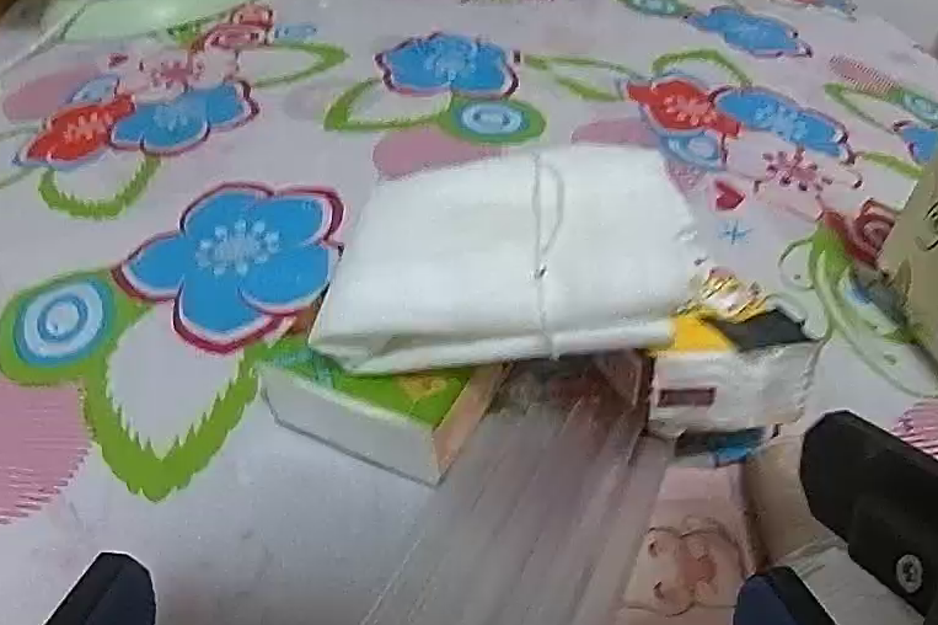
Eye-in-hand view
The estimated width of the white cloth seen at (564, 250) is 8.8cm.
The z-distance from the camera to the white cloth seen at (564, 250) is 17.3cm.
